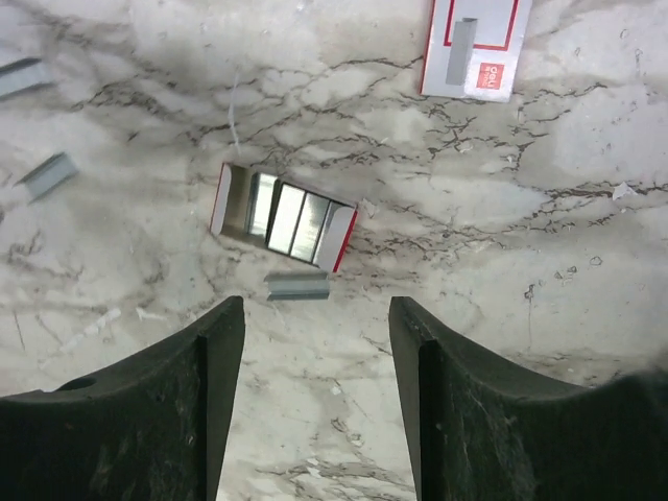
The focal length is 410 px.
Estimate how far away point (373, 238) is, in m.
0.22
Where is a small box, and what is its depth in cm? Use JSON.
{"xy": [476, 36], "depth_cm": 17.0}
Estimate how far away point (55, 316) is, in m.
0.27
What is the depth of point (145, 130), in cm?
21.5
